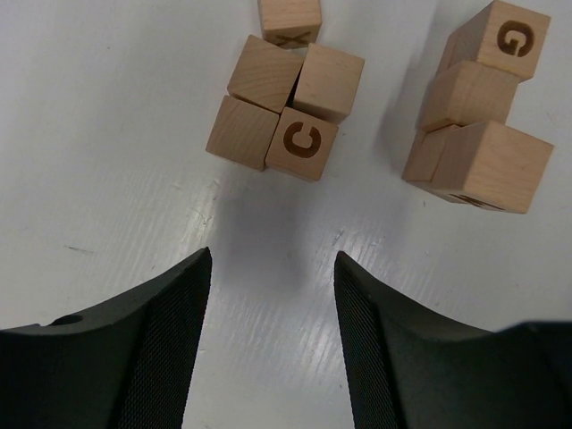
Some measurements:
[request] Wider than 6 cm? I mean the plain light-tan wooden cube at <266, 71>. Return a boolean.
[reply] False
